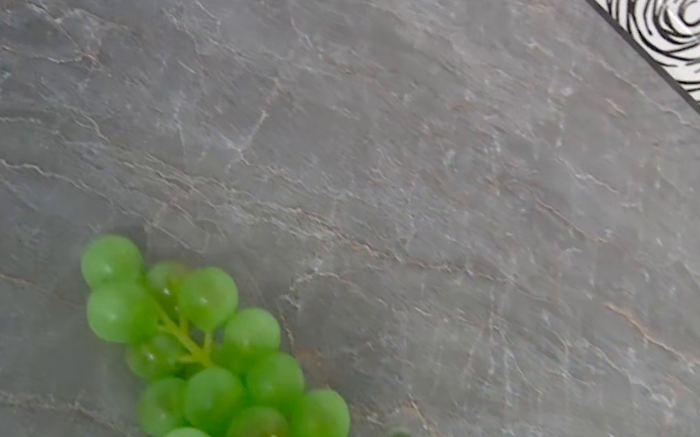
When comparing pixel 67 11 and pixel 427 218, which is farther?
pixel 427 218

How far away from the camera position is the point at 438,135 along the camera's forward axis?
283 millimetres

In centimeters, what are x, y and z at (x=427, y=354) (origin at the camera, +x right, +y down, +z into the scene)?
(3.4, 5.5, 23.6)

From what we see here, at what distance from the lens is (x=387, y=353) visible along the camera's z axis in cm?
22.9

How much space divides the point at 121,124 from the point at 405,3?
0.514 feet

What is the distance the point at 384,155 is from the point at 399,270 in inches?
2.06

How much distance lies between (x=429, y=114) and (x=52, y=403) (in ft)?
0.646

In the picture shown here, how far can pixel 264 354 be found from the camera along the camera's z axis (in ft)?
0.604

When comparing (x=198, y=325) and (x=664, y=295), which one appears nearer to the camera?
(x=198, y=325)

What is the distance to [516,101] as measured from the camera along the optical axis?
31.4 centimetres

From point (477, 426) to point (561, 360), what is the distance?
0.197 ft

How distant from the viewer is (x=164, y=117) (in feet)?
0.761

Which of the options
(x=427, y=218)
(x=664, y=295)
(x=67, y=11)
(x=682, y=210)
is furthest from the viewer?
(x=682, y=210)

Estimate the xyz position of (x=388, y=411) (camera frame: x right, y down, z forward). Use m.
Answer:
(0.016, 0.073, 0.220)

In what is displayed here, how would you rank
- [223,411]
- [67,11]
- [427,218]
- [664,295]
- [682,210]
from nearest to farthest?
[223,411] → [67,11] → [427,218] → [664,295] → [682,210]

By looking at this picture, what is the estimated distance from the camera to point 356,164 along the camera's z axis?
0.847 ft

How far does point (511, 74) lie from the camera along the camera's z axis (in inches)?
12.60

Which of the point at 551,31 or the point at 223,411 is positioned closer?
the point at 223,411

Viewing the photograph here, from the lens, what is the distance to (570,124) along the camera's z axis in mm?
325

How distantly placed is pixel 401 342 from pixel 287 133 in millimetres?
96

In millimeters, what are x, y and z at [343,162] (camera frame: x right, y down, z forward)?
(-2, -21, 256)

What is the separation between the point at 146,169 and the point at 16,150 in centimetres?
4.0

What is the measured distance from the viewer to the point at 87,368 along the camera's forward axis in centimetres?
18.8
